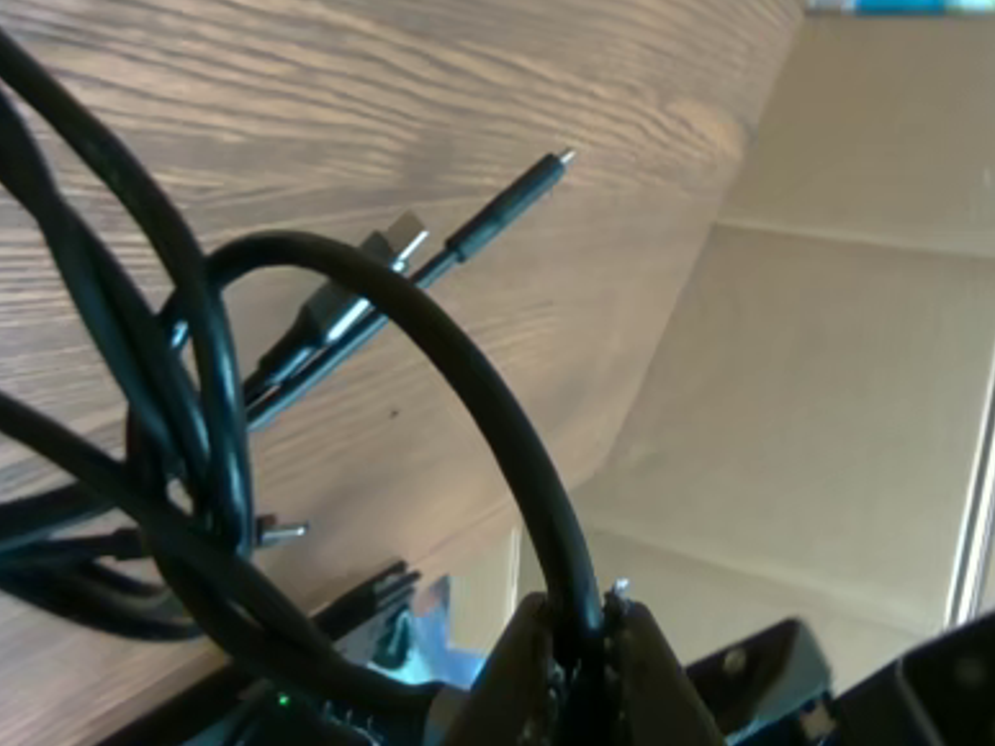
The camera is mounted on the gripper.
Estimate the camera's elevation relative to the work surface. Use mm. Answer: The camera is at 243 millimeters.
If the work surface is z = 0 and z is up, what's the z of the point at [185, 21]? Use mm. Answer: It's 0 millimeters up.
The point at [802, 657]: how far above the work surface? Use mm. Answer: Its height is 258 millimeters.
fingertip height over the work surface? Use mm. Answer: I'd estimate 227 millimeters.
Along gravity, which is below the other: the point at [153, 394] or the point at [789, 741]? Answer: It's the point at [153, 394].
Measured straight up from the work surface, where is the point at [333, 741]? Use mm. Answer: It's 81 millimeters up.
